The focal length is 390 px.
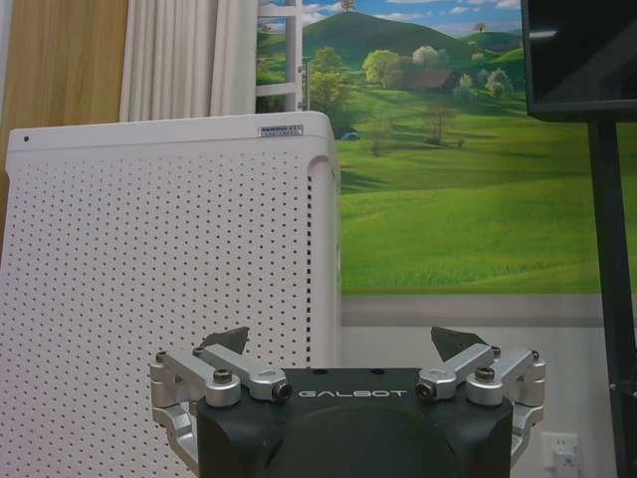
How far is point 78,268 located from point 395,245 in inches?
29.58

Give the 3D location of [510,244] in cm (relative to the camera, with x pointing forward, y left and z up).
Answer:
(103.6, -50.8, 0.6)

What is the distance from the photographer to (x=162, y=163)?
0.628 m

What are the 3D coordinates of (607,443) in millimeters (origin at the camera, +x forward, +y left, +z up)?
(952, -706, -479)

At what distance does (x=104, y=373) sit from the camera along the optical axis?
0.602 m

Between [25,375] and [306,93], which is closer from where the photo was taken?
[25,375]

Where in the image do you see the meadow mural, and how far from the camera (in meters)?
(468, 179), 1.070 meters

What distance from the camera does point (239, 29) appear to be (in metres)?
1.082

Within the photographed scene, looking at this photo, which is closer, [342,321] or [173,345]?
[173,345]

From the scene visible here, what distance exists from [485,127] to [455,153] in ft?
0.357

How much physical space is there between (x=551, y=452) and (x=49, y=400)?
3.552 ft

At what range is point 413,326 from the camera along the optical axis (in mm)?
1050

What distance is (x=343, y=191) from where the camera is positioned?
1.116 meters

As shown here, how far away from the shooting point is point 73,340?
2.019ft

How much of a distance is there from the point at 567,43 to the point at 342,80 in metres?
0.572

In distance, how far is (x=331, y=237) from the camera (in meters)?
0.656

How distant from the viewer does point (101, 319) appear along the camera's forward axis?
613mm

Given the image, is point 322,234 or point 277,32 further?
point 277,32
